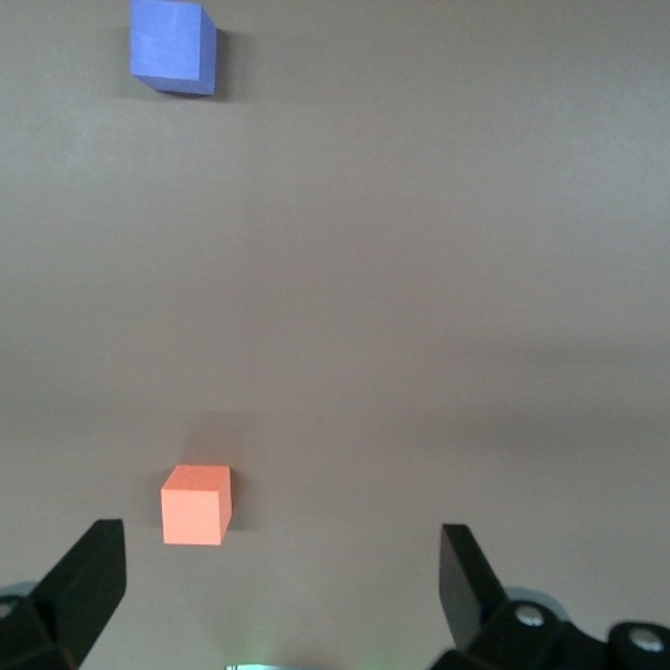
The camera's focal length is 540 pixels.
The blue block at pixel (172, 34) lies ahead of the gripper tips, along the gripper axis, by 33 centimeters.
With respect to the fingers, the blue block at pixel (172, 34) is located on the left.
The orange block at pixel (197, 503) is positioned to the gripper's left.
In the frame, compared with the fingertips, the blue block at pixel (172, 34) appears higher.
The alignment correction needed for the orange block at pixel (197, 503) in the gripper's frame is 12 centimeters to the left and 16 centimeters down.
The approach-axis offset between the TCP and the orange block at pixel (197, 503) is 38 centimeters.
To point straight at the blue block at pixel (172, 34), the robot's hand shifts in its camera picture up.
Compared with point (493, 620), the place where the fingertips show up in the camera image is higher.
